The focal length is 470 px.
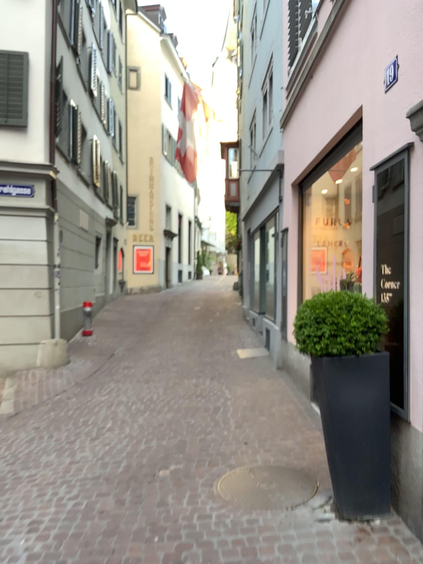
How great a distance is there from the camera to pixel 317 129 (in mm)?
4750

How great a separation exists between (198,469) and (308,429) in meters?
1.33

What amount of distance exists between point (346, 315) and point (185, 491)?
1708 mm

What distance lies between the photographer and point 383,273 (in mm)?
3004

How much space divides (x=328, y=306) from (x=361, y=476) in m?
1.00

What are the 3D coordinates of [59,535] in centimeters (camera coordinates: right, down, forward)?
(-91, 156, 284)

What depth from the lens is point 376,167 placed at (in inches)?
120

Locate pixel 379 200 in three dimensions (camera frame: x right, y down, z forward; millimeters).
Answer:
(1071, -479, 3006)

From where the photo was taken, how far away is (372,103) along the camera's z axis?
3.23 m

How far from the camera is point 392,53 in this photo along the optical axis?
2.92 meters

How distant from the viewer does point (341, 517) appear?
282cm

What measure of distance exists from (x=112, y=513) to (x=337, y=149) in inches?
137

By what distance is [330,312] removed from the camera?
281cm

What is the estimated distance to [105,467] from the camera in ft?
12.7

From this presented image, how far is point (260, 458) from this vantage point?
386 centimetres

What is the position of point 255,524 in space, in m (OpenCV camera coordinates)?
(0.27, 1.49, 2.83)

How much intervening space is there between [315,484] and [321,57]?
12.8ft
